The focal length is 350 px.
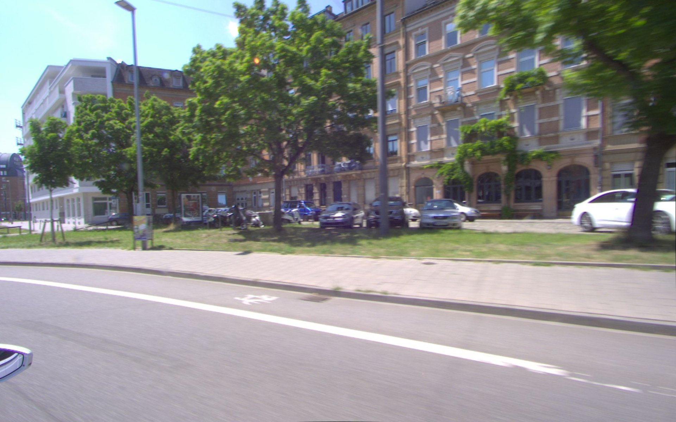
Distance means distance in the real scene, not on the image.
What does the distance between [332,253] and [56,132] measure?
16.5 m

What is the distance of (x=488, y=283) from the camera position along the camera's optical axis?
20.9 feet

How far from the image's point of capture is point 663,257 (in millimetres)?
6878

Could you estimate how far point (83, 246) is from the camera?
14970 millimetres

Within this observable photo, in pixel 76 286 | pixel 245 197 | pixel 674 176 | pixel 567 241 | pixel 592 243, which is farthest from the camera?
pixel 245 197

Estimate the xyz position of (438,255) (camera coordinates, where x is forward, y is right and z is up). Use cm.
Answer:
(886, 257, -94)

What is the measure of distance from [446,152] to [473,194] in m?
3.80

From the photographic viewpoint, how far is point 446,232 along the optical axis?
12.7 metres

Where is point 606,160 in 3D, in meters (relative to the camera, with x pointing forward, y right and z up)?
(20.68, 16.05, 3.29)

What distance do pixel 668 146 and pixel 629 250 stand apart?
7.65 feet

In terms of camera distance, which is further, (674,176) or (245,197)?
(245,197)

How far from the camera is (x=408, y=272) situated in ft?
24.7

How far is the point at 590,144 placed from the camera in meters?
21.1

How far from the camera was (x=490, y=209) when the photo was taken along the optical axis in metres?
25.1

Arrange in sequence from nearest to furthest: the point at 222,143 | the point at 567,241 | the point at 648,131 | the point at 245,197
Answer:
the point at 648,131 < the point at 567,241 < the point at 222,143 < the point at 245,197

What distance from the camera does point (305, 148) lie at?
1729 centimetres

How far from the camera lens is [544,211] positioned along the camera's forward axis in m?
22.9

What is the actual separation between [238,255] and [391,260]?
16.3 ft

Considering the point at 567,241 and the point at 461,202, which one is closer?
the point at 567,241

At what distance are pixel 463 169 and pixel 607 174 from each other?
8.43 meters

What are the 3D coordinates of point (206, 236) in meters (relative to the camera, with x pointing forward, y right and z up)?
(17.18, -6.57, -0.91)

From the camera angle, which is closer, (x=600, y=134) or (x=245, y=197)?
(x=600, y=134)

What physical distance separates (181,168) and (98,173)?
14.4 m
